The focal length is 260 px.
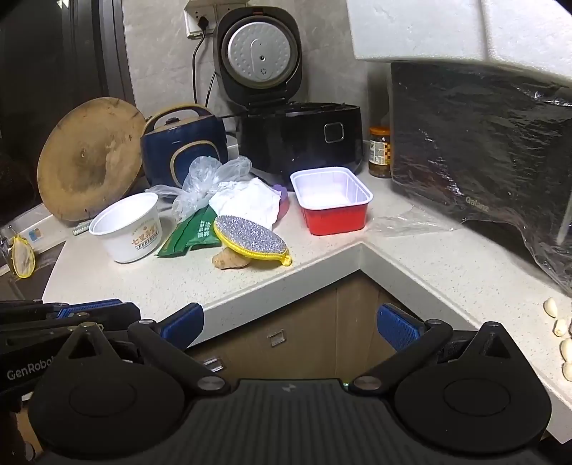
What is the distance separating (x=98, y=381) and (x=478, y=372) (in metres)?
0.097

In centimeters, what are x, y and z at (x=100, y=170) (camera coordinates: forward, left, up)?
(59.1, 52.8, 20.2)

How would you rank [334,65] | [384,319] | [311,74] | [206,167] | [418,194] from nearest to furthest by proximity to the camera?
[384,319] < [418,194] < [206,167] < [334,65] < [311,74]

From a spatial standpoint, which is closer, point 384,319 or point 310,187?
point 384,319

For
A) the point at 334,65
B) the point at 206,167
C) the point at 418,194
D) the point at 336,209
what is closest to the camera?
the point at 336,209

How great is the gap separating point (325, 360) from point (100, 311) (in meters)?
0.498

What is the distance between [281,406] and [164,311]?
32.1 cm

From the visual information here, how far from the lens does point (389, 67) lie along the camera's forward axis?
1.262 ft

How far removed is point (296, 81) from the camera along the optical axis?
0.726 metres

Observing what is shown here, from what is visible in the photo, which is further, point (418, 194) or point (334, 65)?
point (334, 65)

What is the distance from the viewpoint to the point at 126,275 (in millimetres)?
392

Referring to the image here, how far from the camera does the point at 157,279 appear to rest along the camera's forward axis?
14.83 inches

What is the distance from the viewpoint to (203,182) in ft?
1.695

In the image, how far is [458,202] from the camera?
14.98 inches

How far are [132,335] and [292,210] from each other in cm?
45.3

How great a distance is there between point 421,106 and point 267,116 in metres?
0.306

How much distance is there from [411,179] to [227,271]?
368 millimetres

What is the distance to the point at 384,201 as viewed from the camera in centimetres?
50.5

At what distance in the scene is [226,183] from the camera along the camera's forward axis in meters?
0.488

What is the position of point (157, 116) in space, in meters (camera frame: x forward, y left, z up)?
(0.534, 0.318, 0.304)

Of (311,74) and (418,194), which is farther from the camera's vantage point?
(311,74)

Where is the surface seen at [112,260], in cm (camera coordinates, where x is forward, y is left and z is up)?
(43.8, 34.5, -3.6)

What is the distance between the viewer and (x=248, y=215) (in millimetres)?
460
